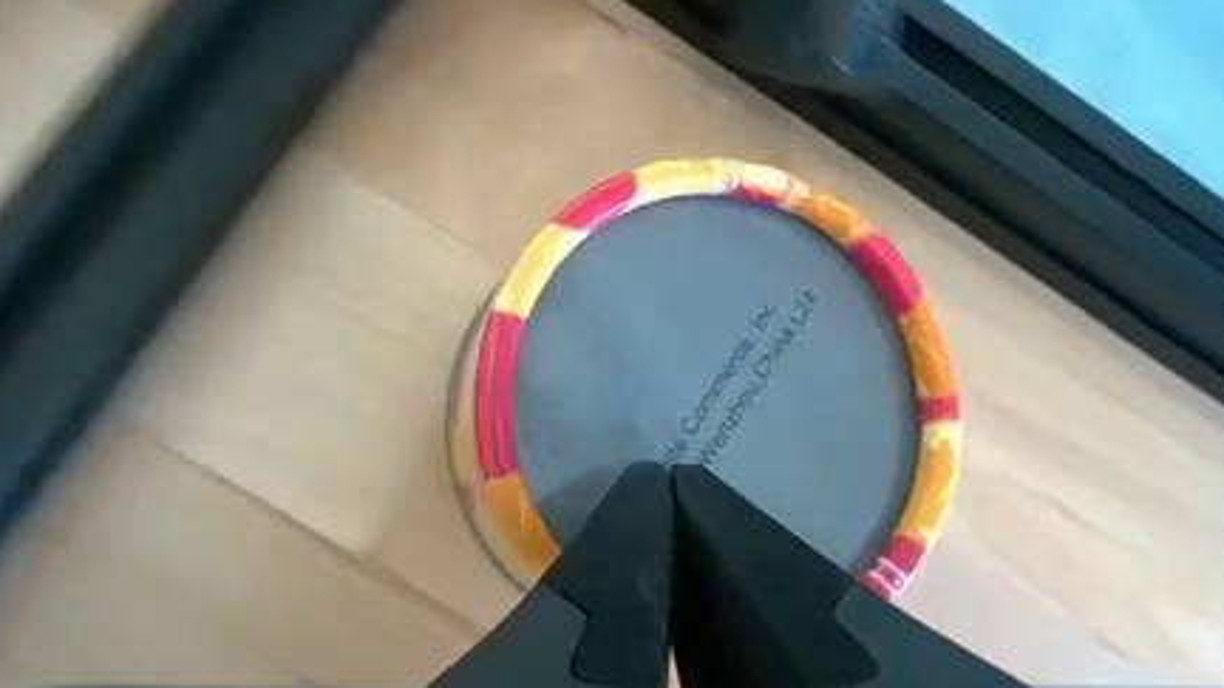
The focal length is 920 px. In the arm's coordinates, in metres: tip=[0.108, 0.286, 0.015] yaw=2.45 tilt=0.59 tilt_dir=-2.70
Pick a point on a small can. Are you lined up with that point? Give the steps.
Small can: at (706, 392)
Going straight down, the gripper lands at: (599, 509)
Error right in the image ≈ 0.013 m
Error up in the image ≈ 0.016 m
Image right, in the arm's axes = (cos(yaw), sin(yaw)) = (cos(2.45), sin(2.45)) = (-0.770, 0.638)
Image up, in the arm's axes = (-sin(yaw), cos(yaw)) = (-0.638, -0.770)
Move = error right × image right + error up × image up = 0.013 × (-0.770, 0.638) + 0.016 × (-0.638, -0.770) = (-0.020, -0.004) m
Goal = tip + move = (0.108, 0.286) + (-0.020, -0.004) = (0.088, 0.282) m
Length of the move = √((-0.020)² + (-0.004)²) = 0.02040 m
Lined up (within 0.02 m)? 0.02040 ≥ 0.02, so no
